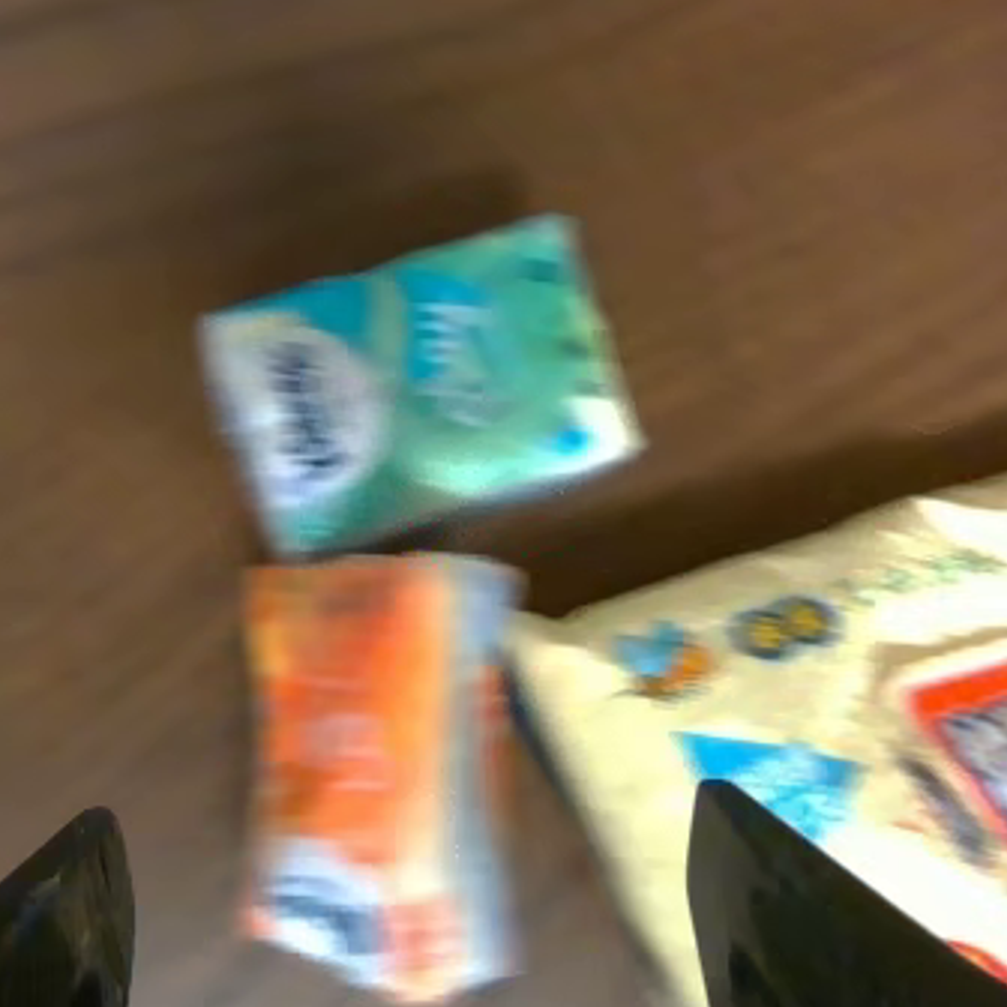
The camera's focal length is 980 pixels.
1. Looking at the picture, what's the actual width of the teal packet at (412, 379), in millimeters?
50 millimeters.
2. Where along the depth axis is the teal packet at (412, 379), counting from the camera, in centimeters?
18.6 centimeters.
